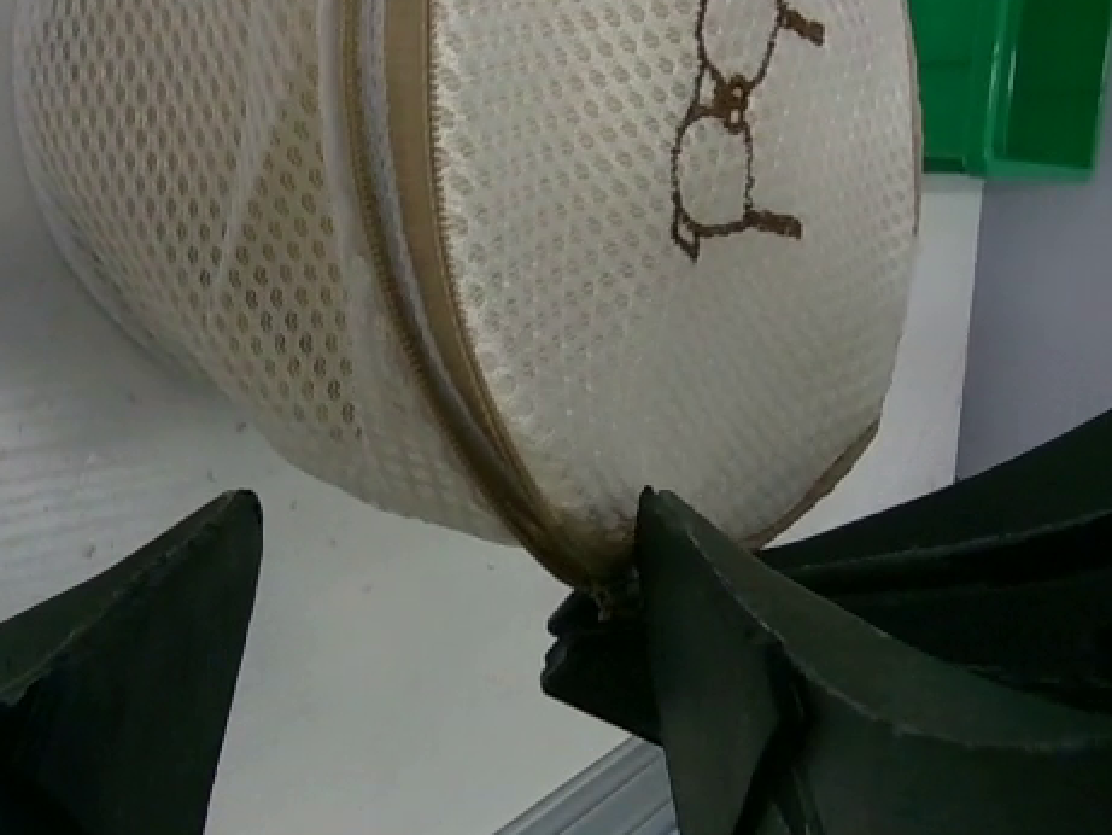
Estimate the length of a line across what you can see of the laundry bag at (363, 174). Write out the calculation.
True span ≈ 19.3 cm
Edges: (32, 174), (917, 174)
Span in the image = 917 − 32 = 885 px
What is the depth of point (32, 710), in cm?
7.3
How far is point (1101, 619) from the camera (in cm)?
12.6
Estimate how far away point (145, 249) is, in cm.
16.4
